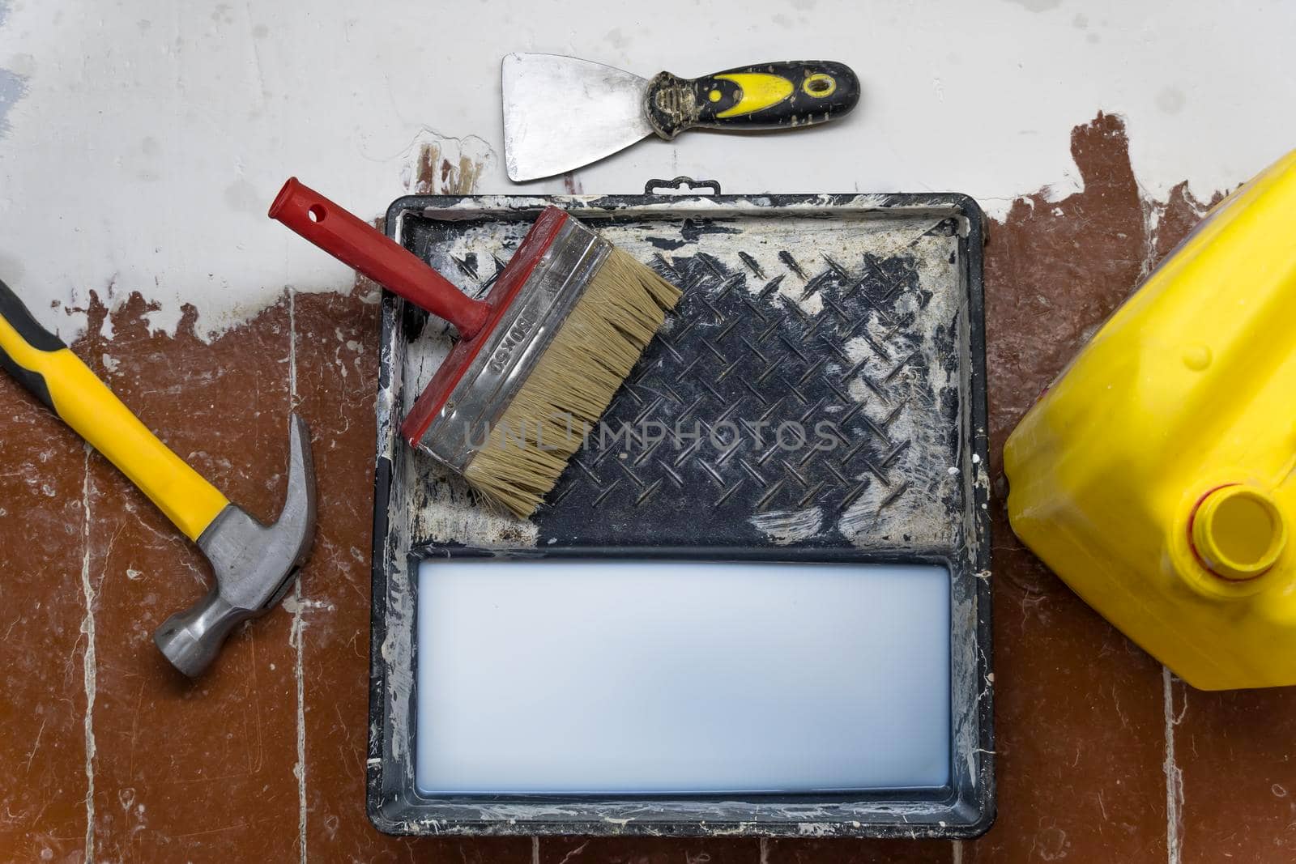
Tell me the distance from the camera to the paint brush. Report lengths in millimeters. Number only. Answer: 617
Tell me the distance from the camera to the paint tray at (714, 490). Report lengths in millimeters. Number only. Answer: 662
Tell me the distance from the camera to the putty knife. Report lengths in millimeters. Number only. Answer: 686
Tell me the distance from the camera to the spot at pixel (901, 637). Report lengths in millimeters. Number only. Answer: 648
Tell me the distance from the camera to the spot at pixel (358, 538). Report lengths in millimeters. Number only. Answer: 693
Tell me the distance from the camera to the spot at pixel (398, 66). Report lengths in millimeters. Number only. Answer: 713
